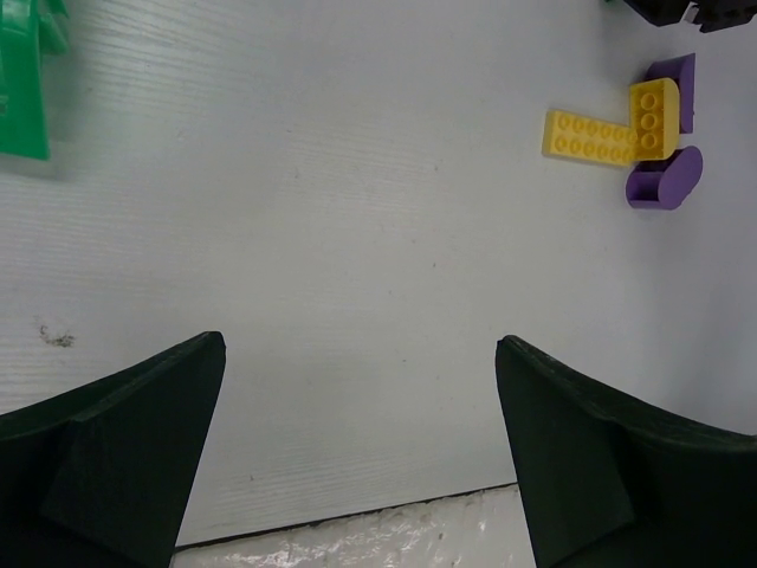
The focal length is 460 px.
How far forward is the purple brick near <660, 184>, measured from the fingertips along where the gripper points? 9.1 in
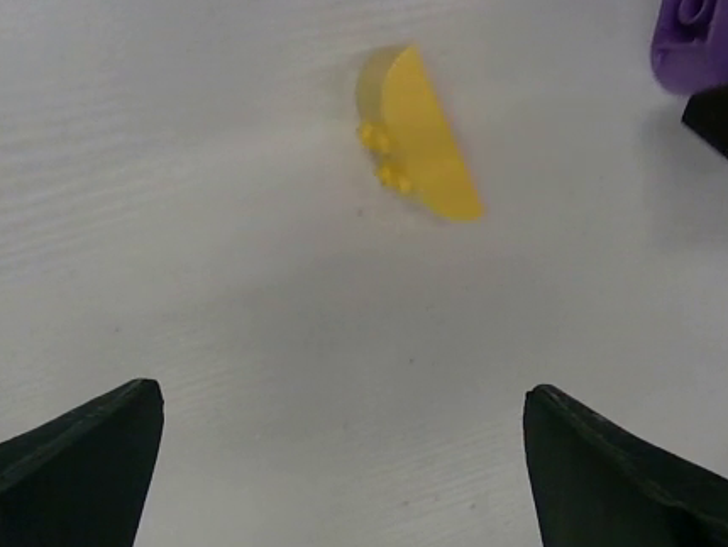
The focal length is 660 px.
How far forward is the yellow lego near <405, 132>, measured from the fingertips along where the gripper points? 4.0 in
